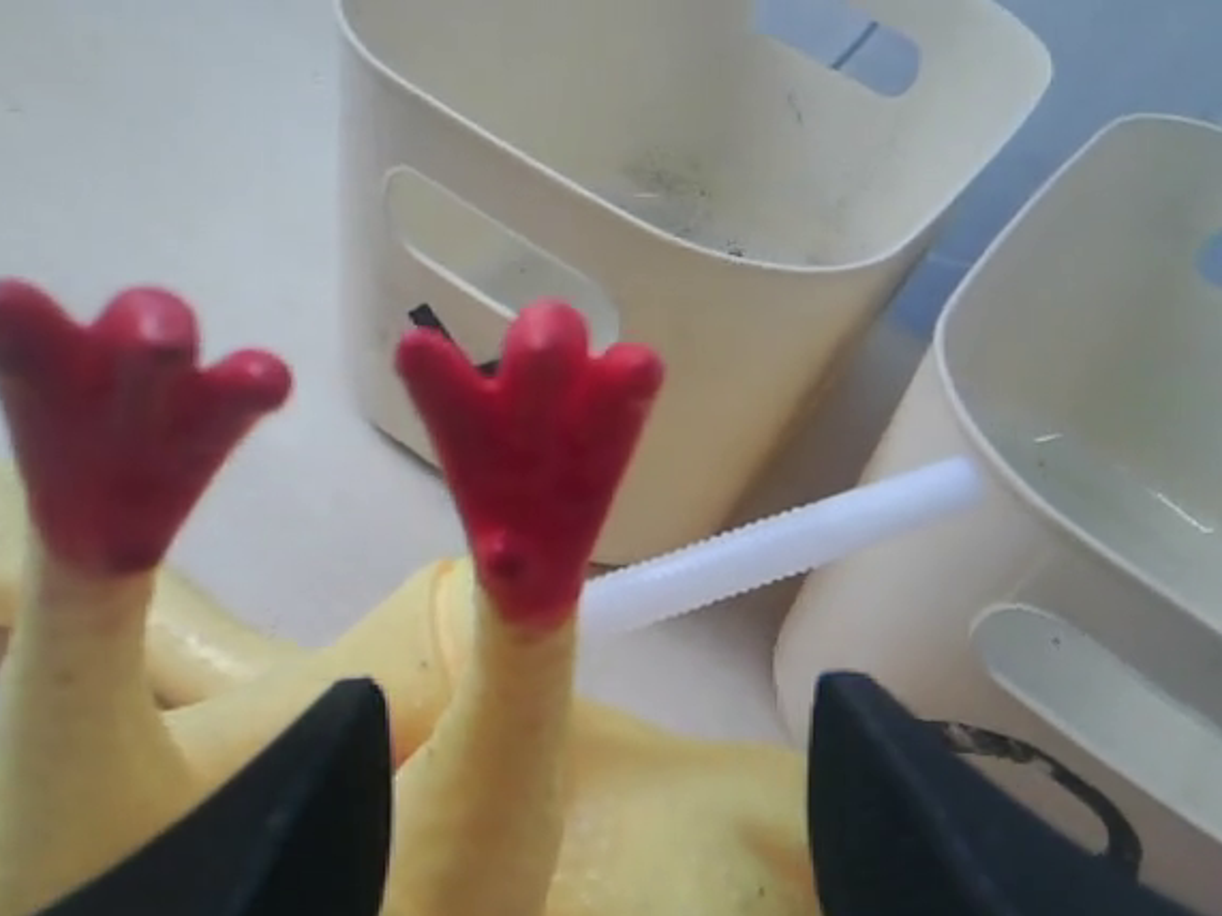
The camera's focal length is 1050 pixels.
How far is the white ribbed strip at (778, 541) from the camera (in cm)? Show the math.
Physical size ≈ 1.2 cm
Opposite edges: (770, 518), (790, 577)
Apparent size = √((790 − 770)² + (577 − 518)²) = 62 px
Depth = focal length × physical size / apparent size = 1050 × 1.2 / 62 = 20.3 cm
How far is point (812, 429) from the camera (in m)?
0.44
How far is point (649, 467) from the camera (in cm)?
32.3
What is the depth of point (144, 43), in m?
0.51
